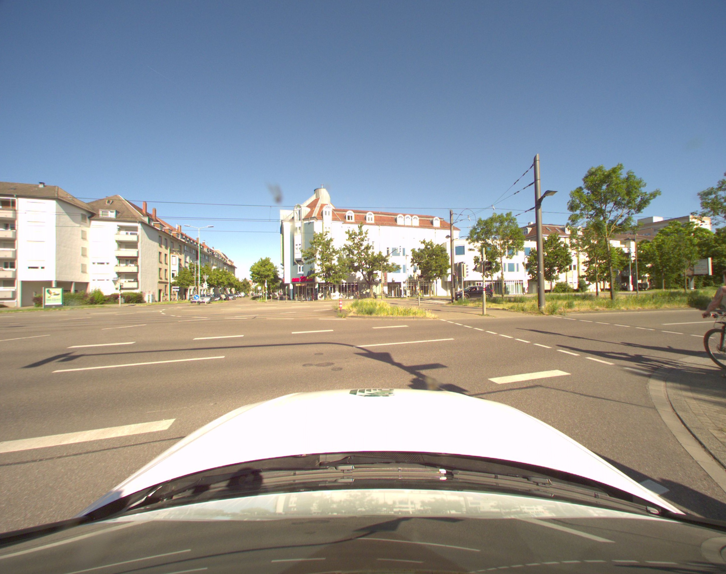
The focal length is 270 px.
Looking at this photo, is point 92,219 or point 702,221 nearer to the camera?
point 702,221

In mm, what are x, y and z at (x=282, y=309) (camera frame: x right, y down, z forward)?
(-7065, 1919, 22373)

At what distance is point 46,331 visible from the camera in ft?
36.9

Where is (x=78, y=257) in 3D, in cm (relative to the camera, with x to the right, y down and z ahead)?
(-4496, -428, 4216)

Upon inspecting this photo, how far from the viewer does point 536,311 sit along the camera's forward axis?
1445 centimetres

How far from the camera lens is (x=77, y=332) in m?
10.6

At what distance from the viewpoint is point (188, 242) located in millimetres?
75209

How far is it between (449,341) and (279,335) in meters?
5.47

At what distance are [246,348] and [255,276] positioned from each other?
181 feet

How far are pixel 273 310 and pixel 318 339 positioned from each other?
14542mm

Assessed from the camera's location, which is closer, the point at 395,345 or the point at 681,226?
the point at 395,345

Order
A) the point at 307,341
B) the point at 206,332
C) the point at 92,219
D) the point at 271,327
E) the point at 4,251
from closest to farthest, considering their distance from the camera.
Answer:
the point at 307,341
the point at 206,332
the point at 271,327
the point at 4,251
the point at 92,219

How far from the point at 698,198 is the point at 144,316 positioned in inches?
1545

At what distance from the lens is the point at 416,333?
29.0ft

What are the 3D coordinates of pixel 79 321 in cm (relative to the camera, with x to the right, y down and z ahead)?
(-1680, 206, 1580)

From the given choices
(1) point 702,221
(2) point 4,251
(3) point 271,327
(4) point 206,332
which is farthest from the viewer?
(2) point 4,251

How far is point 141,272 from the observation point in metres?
47.5

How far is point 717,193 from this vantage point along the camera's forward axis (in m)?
18.0

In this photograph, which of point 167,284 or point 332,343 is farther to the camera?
point 167,284

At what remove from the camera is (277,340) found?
26.3 feet

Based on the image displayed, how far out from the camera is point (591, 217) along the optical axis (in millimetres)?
17433

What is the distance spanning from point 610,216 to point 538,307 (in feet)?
23.6

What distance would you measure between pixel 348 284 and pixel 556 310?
1529 inches
